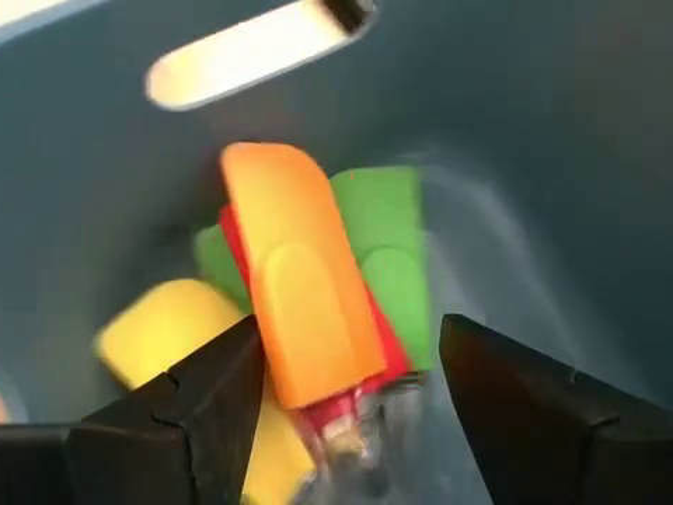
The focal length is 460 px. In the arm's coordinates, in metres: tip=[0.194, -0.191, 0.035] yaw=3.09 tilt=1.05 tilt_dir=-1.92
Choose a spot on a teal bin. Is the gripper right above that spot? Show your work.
Teal bin: pixel (30, 162)
Spot straight below the gripper: (352, 334)
Offset right in the picture ~ -0.074 m
Offset up in the picture ~ 0.013 m
Picture right, in the arm's axes = (cos(yaw), sin(yaw)) = (cos(3.09), sin(3.09)) = (-0.999, 0.052)
Picture up, in the arm's axes = (-sin(yaw), cos(yaw)) = (-0.052, -0.999)
Move = offset right * picture right + offset up * picture up = -0.074 * (-0.999, 0.052) + 0.013 * (-0.052, -0.999) = (0.073, -0.017) m
Goal = tip + move = (0.194, -0.191) + (0.073, -0.017) = (0.267, -0.208) m
Distance to move = sqrt(0.073**2 + (-0.017)**2) = 0.075 m
Lined up (within 0.02 m)? 0.075 >= 0.02, so no
